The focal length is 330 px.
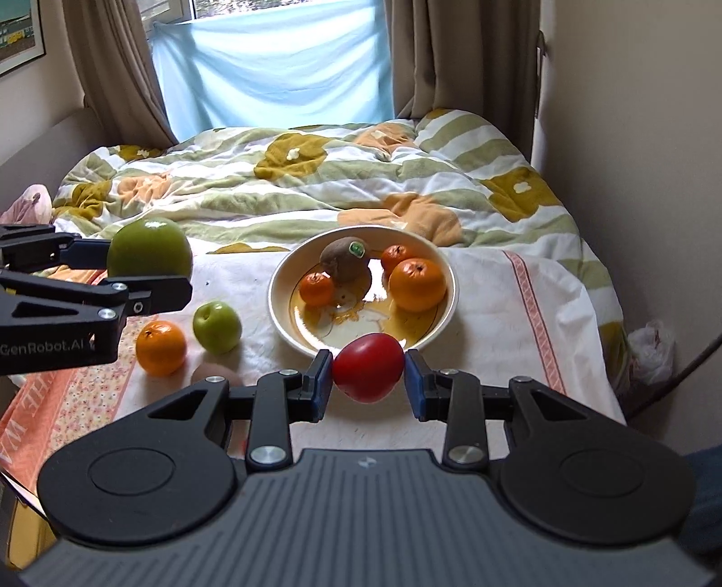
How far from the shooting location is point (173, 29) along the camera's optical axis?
42.49 inches

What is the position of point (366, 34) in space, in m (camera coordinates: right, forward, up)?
(0.008, 1.182, 1.049)

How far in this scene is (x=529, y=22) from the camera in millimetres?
901

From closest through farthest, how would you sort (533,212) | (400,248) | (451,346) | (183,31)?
(451,346), (400,248), (533,212), (183,31)

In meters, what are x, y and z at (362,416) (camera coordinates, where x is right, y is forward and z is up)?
(-0.002, 0.276, -0.120)

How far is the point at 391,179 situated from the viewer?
2.847 ft

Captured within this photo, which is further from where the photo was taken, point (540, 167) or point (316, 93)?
point (316, 93)

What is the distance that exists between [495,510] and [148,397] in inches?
14.27

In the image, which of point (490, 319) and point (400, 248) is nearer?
point (490, 319)

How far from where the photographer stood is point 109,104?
1133 mm

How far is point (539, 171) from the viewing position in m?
1.233

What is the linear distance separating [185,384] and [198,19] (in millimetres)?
1638

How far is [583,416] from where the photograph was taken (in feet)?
0.214

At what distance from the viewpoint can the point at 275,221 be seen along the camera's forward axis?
793 mm

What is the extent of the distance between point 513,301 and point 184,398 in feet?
1.159

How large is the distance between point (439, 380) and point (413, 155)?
0.917 meters

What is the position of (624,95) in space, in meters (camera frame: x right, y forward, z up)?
(0.706, 0.603, 0.494)

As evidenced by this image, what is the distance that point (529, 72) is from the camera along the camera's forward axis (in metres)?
1.037

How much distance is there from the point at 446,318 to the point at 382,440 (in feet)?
0.408

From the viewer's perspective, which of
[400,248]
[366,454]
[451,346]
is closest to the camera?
[366,454]

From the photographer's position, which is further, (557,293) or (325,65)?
(325,65)

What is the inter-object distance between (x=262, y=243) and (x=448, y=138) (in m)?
0.706

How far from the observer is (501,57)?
1041mm
